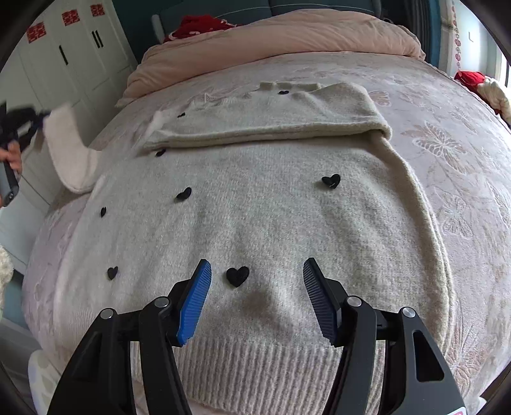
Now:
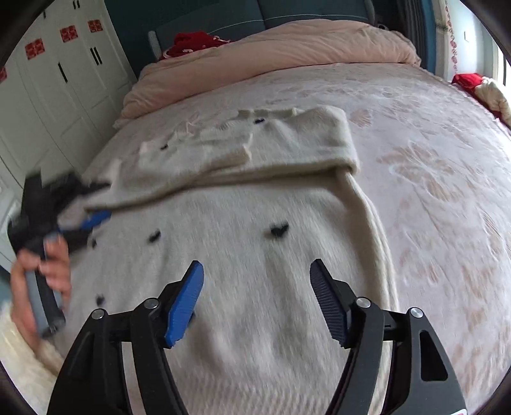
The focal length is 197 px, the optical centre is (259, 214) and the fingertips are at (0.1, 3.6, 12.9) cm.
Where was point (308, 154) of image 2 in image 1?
[343, 119]
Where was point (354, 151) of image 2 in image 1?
[384, 120]
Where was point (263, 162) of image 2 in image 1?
[302, 123]
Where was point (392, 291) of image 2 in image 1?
[439, 237]
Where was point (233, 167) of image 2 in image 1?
[271, 126]
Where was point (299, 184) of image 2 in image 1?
[337, 145]
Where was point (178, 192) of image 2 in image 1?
[208, 151]
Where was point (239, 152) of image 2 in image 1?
[271, 115]
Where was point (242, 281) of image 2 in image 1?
[301, 231]
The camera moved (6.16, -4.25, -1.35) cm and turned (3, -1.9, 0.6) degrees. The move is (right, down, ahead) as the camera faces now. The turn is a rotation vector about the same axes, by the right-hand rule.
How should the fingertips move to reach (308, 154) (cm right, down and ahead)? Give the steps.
In image 1: (343, 119)
Lens distortion: too large to triangulate
Estimated depth ≈ 26.0 cm
Right of the camera ≈ 6.9 cm
Down from the camera ≈ -8.4 cm
Offset = (right, down, depth) - fingertips = (6.9, -8.4, 26.0) - (0.1, 3.6, 12.9) = (6.8, -12.0, 13.1) cm
Would the fingertips close on that exact spot? no
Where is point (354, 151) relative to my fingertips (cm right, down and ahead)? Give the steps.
In image 1: (384, 120)
Lens distortion: too large to triangulate
Estimated depth ≈ 24.0 cm
Right of the camera ≈ 13.2 cm
Down from the camera ≈ -8.7 cm
Offset = (right, down, depth) - fingertips = (13.2, -8.7, 24.0) - (0.1, 3.6, 12.9) = (13.1, -12.3, 11.1) cm
Would the fingertips close on that exact spot? no
